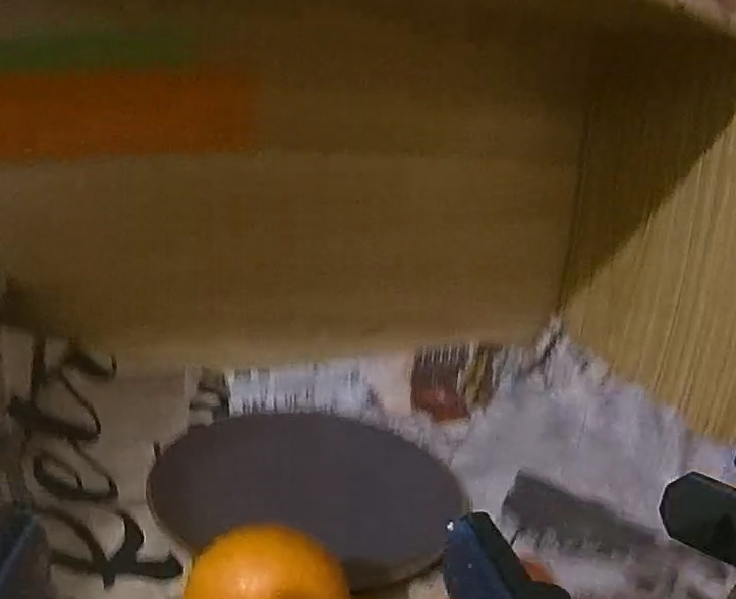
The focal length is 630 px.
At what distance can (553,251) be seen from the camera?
1.959ft

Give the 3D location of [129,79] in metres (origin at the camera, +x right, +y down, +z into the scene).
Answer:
(-0.158, -0.156, 0.394)

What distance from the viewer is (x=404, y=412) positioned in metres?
0.53

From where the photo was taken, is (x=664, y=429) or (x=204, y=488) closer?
(x=204, y=488)

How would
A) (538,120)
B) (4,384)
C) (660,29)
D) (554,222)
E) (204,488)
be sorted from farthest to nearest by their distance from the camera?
(554,222) > (538,120) > (660,29) > (204,488) > (4,384)

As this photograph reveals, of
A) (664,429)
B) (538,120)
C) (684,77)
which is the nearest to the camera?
(684,77)

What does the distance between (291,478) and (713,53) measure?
452mm

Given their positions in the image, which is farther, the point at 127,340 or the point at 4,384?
the point at 127,340

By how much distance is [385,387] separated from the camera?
544 mm

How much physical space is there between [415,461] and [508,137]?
0.961 feet

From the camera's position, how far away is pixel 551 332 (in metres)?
0.60

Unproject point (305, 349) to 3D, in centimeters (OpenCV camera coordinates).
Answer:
(-5.2, 4.2, 52.1)

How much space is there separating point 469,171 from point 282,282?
0.19 metres

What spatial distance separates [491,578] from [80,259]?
403 millimetres

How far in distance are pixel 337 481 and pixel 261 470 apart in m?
0.05

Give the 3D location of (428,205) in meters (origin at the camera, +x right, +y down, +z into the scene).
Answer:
(0.052, -0.079, 0.525)

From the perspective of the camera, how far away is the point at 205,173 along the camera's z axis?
0.44 metres

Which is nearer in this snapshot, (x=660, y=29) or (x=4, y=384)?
(x=4, y=384)

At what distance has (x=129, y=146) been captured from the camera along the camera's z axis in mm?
410

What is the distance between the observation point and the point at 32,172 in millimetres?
384

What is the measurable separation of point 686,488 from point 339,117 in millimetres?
384

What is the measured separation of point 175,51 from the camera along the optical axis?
0.40 meters

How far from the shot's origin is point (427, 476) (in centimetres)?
40.5
